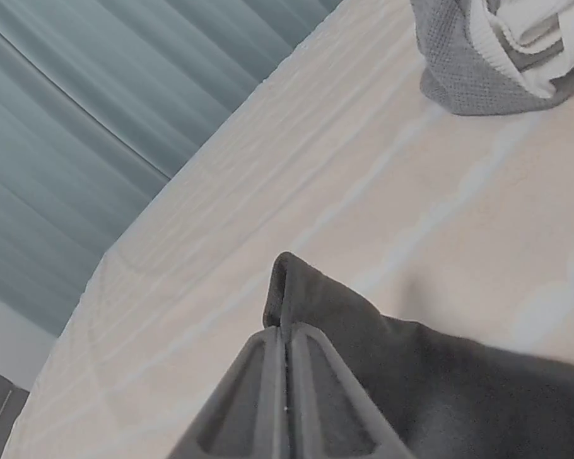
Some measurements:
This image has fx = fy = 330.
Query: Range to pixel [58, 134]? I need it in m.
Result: 1.244 meters
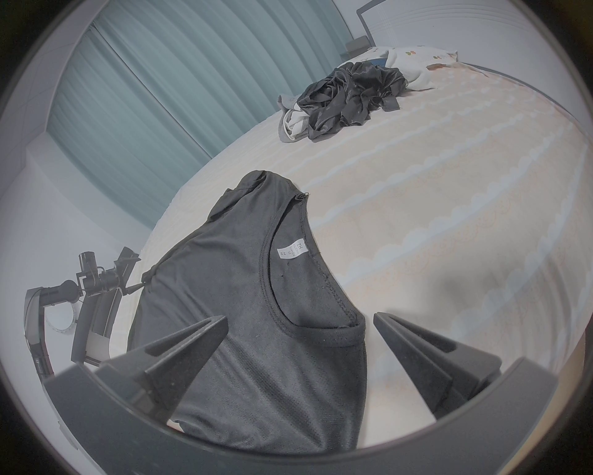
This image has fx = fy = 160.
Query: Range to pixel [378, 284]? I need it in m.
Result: 0.120 meters
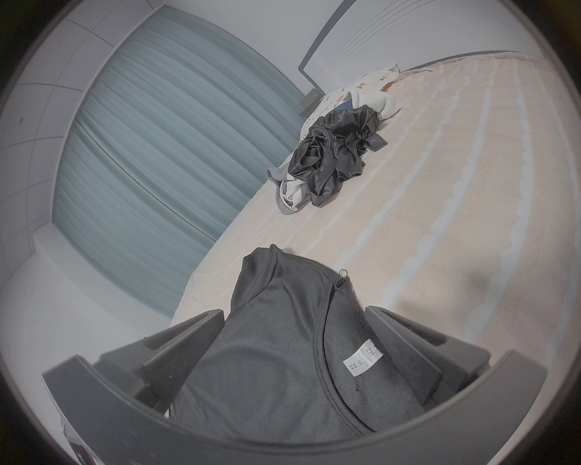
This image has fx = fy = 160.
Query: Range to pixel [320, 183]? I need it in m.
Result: 0.318 meters
